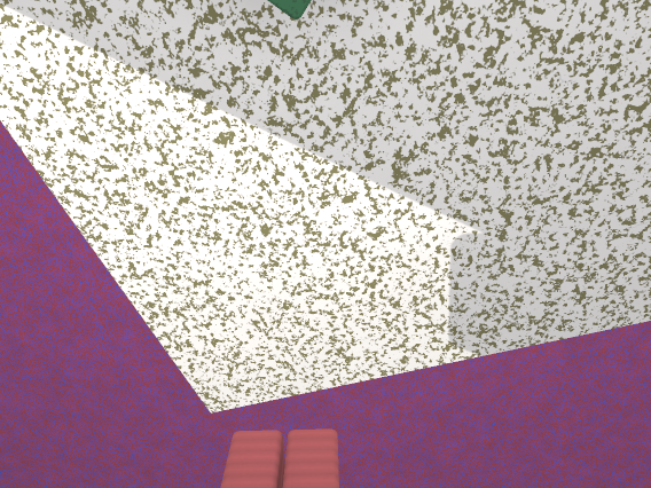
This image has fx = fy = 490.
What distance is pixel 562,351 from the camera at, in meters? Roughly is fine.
Approximately 1.38 meters
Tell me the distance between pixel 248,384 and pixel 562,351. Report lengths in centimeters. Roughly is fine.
Approximately 128 centimeters
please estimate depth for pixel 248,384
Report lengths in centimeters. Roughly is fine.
Approximately 35 centimeters
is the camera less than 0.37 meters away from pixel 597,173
Yep
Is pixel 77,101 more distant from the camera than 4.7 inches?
Yep
